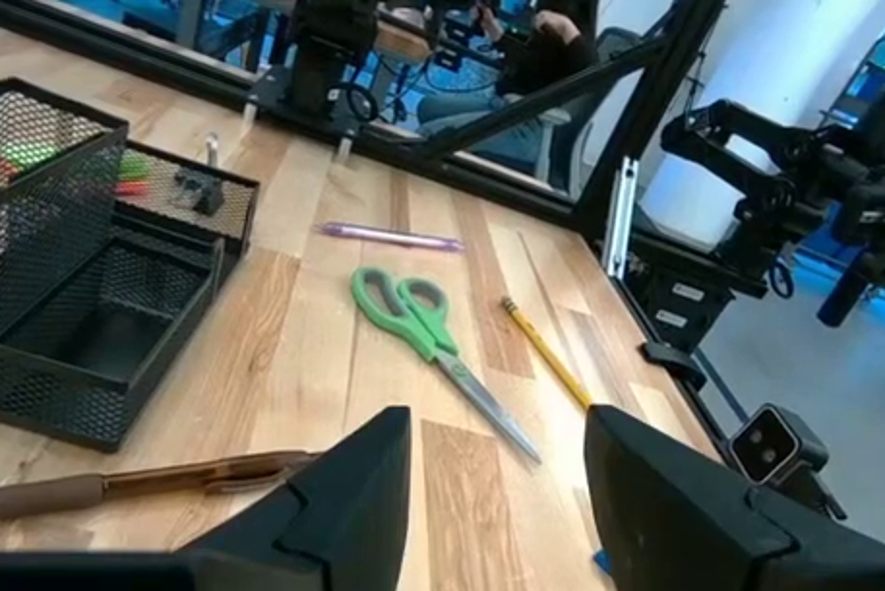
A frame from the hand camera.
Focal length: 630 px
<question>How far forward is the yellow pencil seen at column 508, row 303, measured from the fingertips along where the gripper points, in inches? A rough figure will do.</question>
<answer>16</answer>
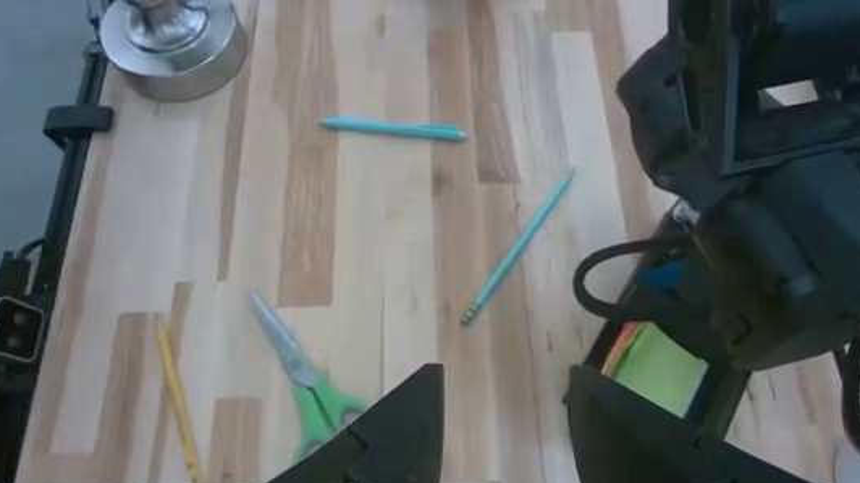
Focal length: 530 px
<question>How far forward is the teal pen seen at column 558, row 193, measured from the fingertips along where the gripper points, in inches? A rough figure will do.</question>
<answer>16</answer>
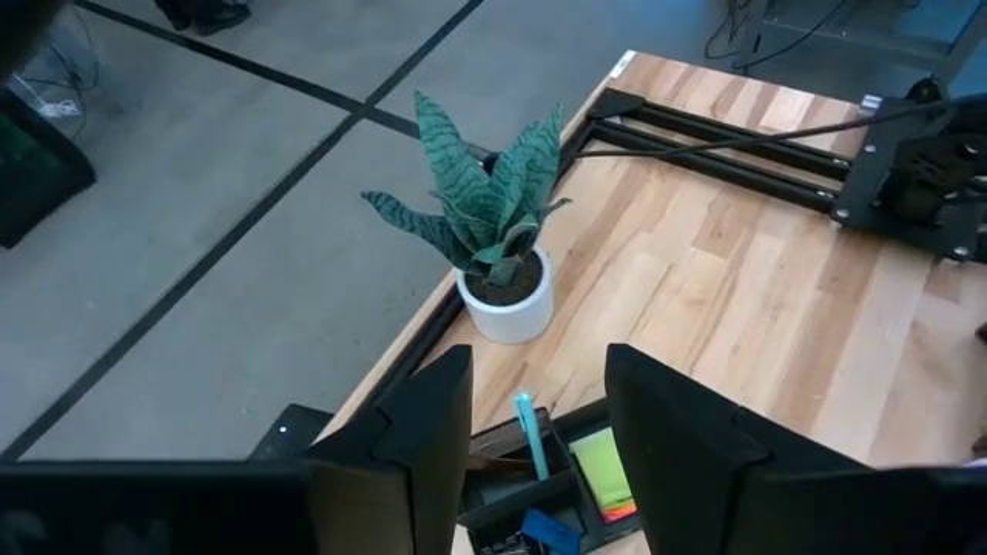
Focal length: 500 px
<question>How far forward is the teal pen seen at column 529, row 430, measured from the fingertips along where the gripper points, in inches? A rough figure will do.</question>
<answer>9</answer>
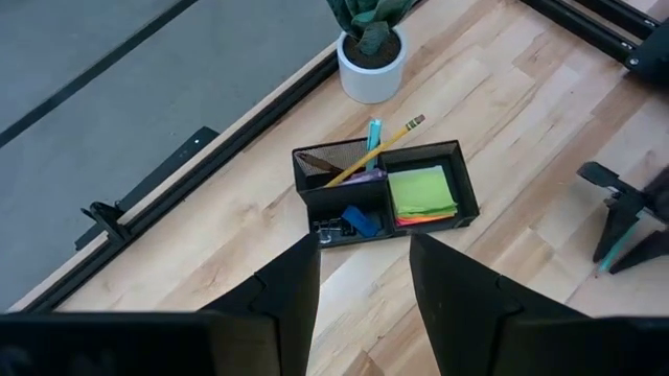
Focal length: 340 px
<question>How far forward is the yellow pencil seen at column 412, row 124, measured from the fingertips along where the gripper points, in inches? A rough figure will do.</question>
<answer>10</answer>
